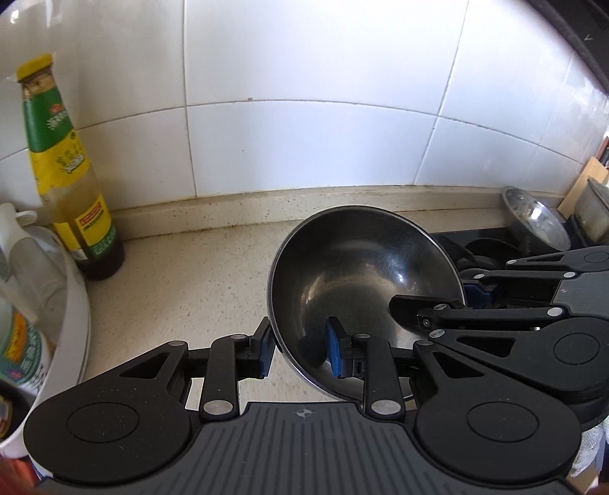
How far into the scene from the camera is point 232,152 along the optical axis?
309 millimetres

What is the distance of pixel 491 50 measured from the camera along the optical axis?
10.02 inches

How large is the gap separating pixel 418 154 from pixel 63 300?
477mm

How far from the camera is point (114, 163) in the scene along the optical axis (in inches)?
10.47

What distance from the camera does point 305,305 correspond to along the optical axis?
0.157 meters

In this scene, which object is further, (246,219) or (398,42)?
(246,219)

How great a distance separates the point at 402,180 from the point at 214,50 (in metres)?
0.320

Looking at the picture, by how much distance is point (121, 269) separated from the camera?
302mm

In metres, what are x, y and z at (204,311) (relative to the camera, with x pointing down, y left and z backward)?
(0.056, 0.105, -0.286)

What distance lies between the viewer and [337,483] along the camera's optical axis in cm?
3.9

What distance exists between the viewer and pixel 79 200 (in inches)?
8.35

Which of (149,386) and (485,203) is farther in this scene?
(485,203)

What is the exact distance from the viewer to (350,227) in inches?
6.41

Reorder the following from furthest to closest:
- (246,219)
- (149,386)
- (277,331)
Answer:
(246,219) > (277,331) > (149,386)

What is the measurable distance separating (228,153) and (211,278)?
146 mm

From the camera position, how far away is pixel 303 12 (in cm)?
20.4

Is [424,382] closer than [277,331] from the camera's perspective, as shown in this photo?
Yes

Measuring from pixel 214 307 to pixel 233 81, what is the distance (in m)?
0.238

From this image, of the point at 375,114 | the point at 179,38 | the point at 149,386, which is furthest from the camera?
the point at 375,114

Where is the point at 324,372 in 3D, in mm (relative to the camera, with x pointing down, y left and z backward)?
(58, -10, -139)

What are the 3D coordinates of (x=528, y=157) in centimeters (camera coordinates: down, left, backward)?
(-21.1, -46.9, -43.7)

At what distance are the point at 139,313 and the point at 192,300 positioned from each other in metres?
0.063
